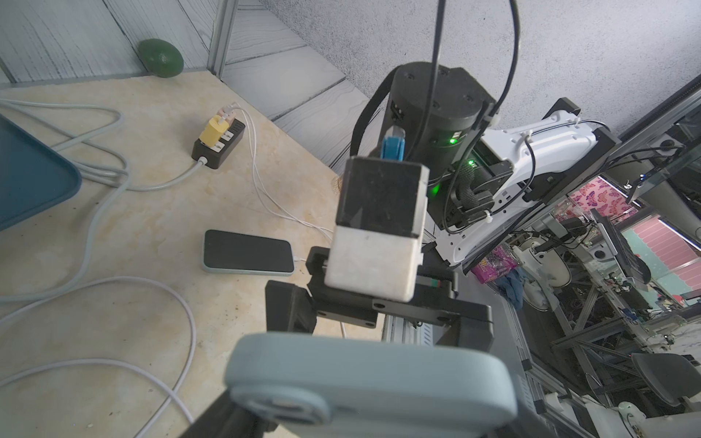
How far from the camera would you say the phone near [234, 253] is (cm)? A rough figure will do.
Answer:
40 centimetres
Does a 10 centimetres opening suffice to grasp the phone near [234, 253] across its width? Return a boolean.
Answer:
true
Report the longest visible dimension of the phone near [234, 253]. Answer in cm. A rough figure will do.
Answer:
14 centimetres
